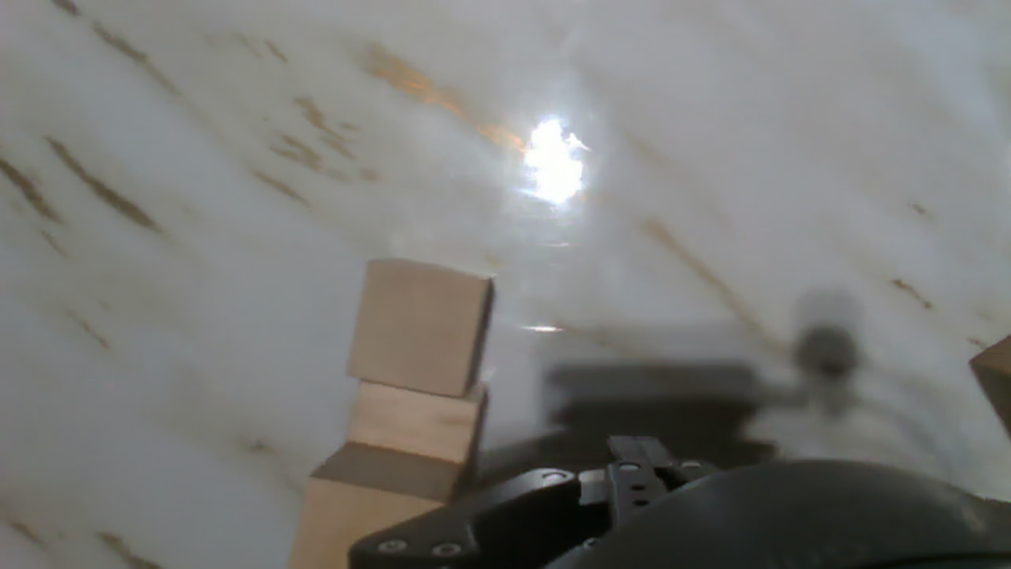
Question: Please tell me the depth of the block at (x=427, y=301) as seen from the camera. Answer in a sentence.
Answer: From the lens, the block at (x=427, y=301) is about 28.6 centimeters away.

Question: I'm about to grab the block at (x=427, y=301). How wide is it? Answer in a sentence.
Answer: The span of the block at (x=427, y=301) from edge to edge is 5.0 centimeters.

